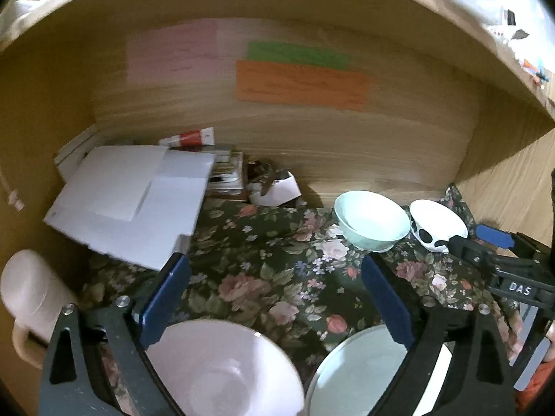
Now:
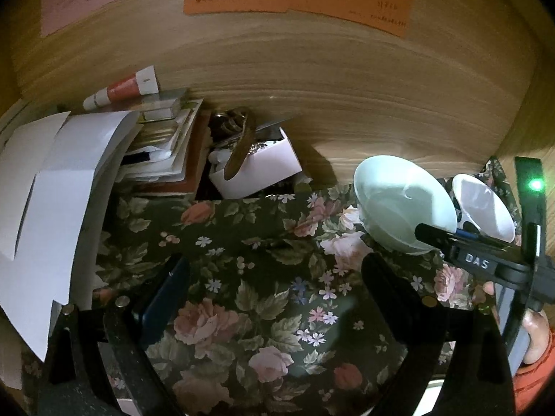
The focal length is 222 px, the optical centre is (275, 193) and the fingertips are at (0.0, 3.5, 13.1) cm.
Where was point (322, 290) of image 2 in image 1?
[315, 269]
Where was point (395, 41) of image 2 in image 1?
[360, 115]
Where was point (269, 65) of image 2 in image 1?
[282, 134]
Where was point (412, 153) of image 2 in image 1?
[379, 187]
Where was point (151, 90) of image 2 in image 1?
[210, 142]
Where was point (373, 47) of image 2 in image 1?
[346, 120]
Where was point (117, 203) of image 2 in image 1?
[204, 201]
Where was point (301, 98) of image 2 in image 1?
[301, 154]
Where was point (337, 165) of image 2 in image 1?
[323, 197]
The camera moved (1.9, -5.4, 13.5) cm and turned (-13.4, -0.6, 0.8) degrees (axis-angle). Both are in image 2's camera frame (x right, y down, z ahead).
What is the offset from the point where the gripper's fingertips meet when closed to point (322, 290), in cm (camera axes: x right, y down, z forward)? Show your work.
In image 1: (315, 269)
Lens distortion: small
With the camera's turn undone = (315, 269) rotated by (13.4, 0.6, -0.8) degrees = (316, 214)
Disparity in y = 214 - 290 = -76 px
Pixels from centre = 214 - 193 = 21 px
Depth = (focal length * move down - pixels from centre * move ahead) / disparity = (222 * (-5.4) - 21 * 13.5) / (-76) = (-1198.8 - 283.5) / (-76) = -1482.3 / (-76) = 19.5 cm
Right of the camera: about 4.5 cm
Down from the camera: about 9.3 cm
Offset = (right, down, depth) - fingertips = (4.5, 9.3, 19.5) - (0.0, 3.5, 13.1) = (4.5, 5.8, 6.4) cm
Between the fingers? no
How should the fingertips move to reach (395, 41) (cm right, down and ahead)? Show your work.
In image 1: (360, 115)
Lens distortion: too large to triangulate
Depth by eye: about 15.8 cm
Right of the camera: about 11.8 cm
Down from the camera: about -15.1 cm
Offset = (right, down, depth) - fingertips = (11.8, -15.1, 15.8) - (0.0, 3.5, 13.1) = (11.8, -18.6, 2.7) cm
Between the fingers? no
